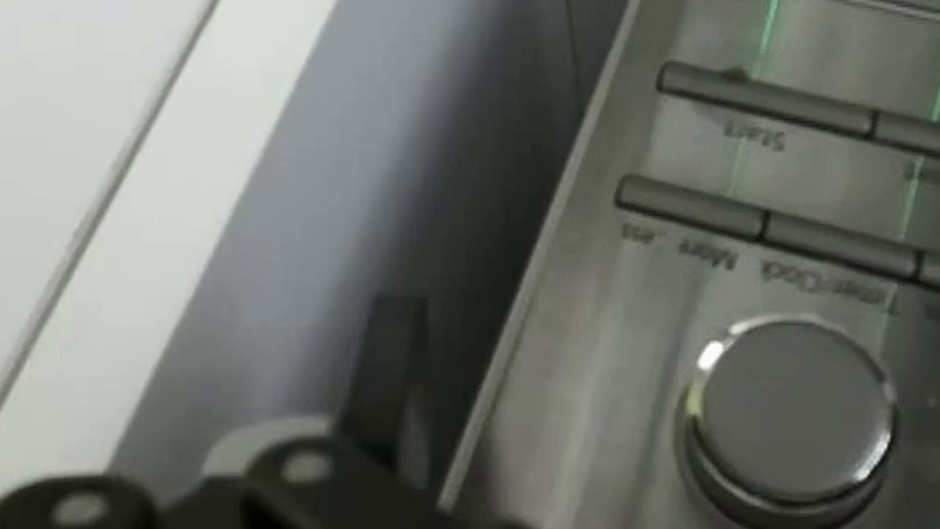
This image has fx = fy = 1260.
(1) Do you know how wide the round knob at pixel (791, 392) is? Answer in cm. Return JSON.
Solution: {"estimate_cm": 3}
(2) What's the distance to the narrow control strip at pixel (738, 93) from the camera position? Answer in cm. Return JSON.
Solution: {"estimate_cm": 21}
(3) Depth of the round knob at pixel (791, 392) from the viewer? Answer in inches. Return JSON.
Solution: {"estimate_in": 7}
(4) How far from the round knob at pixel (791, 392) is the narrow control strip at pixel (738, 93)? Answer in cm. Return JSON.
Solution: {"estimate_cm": 6}
